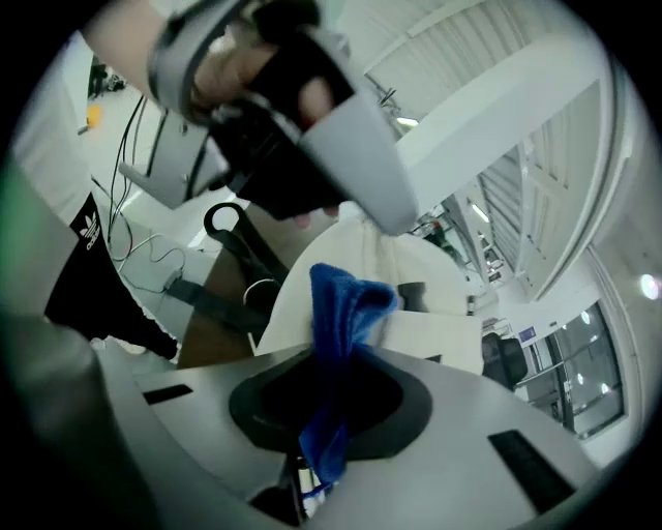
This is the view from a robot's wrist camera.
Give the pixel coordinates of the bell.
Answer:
I can't see the bell here.
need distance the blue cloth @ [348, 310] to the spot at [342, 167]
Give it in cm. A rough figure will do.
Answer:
7cm
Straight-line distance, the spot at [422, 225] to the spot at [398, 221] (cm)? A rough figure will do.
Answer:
95cm
